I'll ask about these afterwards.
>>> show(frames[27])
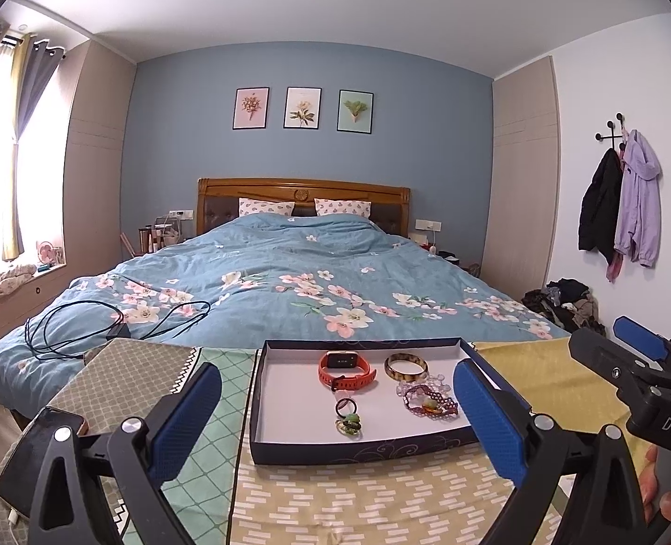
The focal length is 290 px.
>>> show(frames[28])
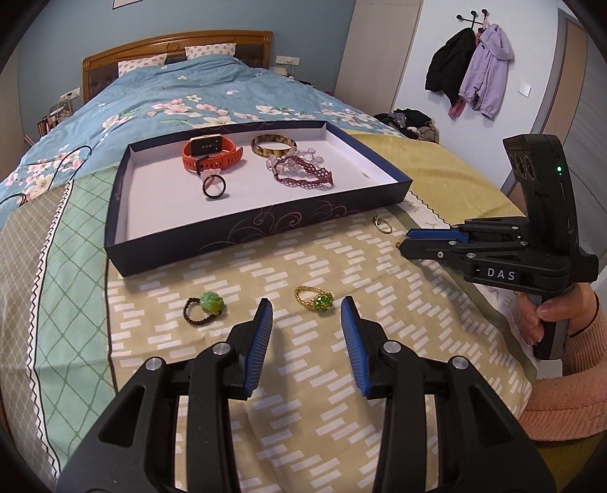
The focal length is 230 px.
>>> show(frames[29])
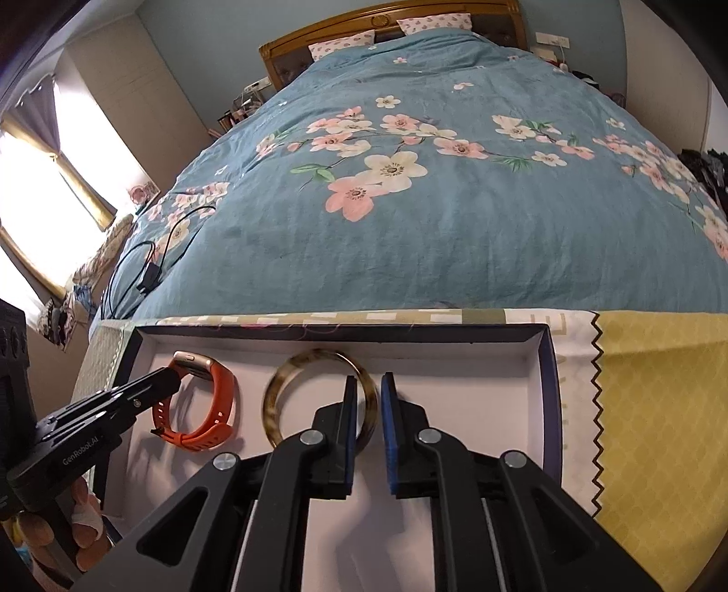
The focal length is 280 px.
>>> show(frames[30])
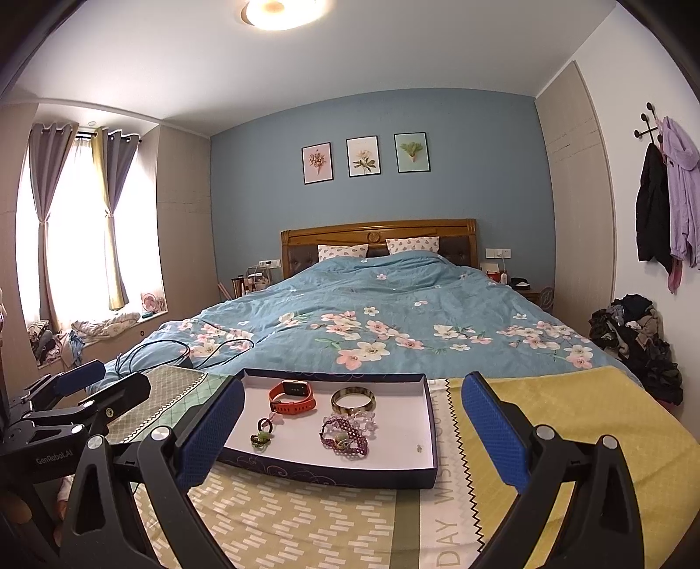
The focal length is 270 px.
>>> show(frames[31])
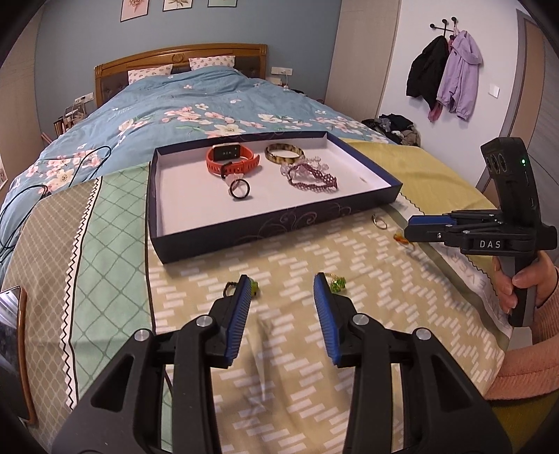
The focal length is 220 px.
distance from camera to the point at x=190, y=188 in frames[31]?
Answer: ~24 cm
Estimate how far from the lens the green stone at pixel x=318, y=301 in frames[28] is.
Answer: ~15 cm
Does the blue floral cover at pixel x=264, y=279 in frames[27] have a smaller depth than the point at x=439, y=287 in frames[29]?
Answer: No
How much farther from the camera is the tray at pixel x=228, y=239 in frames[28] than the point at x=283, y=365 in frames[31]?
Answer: 5 cm
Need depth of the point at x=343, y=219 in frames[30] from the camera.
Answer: ~241 cm
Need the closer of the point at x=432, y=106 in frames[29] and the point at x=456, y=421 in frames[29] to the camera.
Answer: The point at x=456, y=421 in frames[29]
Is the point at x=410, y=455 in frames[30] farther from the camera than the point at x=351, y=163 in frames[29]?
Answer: No
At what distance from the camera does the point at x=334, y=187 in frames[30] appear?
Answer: ~235 cm
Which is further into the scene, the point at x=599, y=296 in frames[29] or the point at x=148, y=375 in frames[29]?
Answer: The point at x=599, y=296 in frames[29]
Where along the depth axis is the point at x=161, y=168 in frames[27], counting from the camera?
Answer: ~217 cm
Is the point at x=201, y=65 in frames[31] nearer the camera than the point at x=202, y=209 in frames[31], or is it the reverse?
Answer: The point at x=202, y=209 in frames[31]
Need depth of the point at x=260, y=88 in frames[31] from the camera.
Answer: ~138 cm
